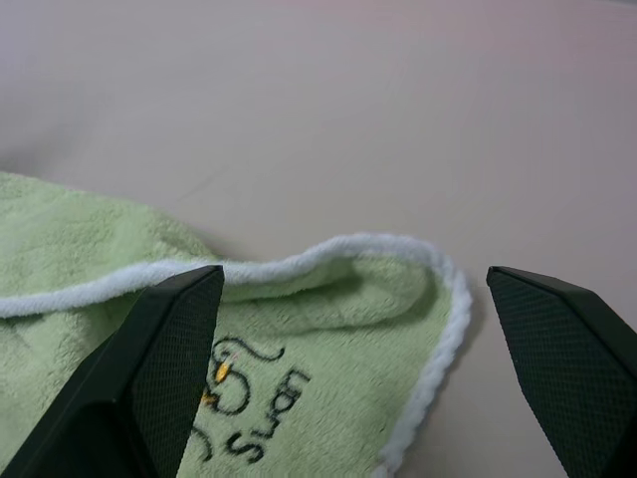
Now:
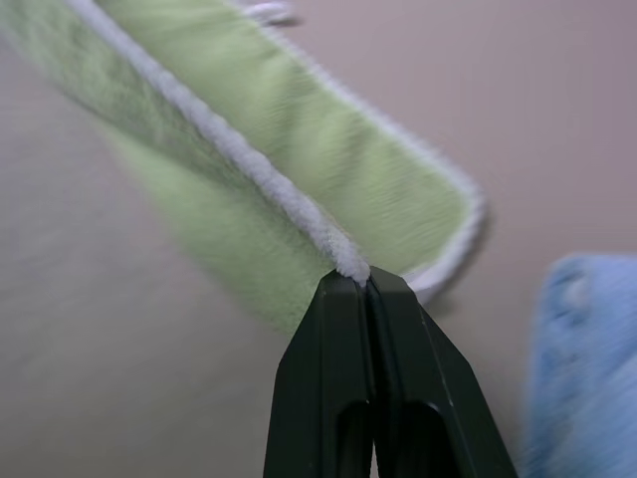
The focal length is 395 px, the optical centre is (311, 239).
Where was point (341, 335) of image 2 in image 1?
on the gripper
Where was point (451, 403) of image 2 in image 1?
on the gripper
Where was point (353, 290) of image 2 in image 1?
on the gripper
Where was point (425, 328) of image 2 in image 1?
on the gripper
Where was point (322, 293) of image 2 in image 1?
on the gripper
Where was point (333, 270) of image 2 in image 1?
on the gripper
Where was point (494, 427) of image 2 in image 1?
on the gripper
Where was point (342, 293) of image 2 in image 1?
on the gripper
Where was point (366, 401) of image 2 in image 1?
on the gripper
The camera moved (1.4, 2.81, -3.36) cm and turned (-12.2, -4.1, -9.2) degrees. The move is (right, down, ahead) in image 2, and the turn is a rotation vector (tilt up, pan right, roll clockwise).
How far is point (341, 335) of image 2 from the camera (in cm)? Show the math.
In image 1: it moves with the camera, so can't triangulate
Depth by eye ≈ 6.7 cm
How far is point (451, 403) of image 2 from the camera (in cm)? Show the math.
In image 1: it moves with the camera, so can't triangulate
Depth by eye ≈ 5.8 cm
